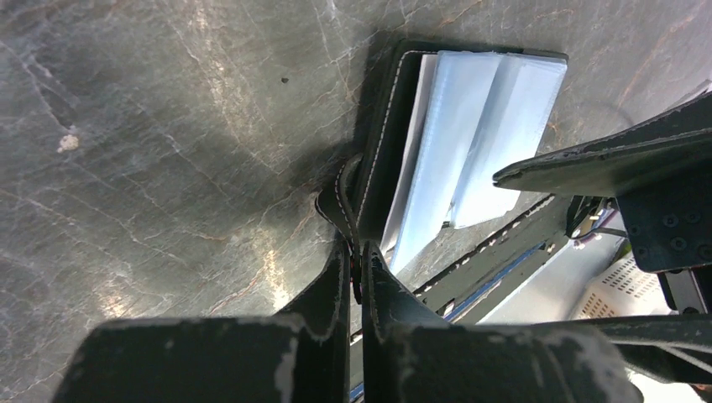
which nearer the surface at (x=28, y=157) or the surface at (x=224, y=177): The surface at (x=28, y=157)
the surface at (x=240, y=22)-the surface at (x=230, y=308) closer to camera: The surface at (x=240, y=22)
point-to-point distance the surface at (x=230, y=308)–the surface at (x=28, y=157): 9 centimetres
estimated depth of the surface at (x=189, y=100): 10 centimetres
the surface at (x=189, y=100) → the surface at (x=644, y=365) length: 19 centimetres
distance from camera to the surface at (x=80, y=199): 9 centimetres
the surface at (x=644, y=365) distance from lens: 14 centimetres
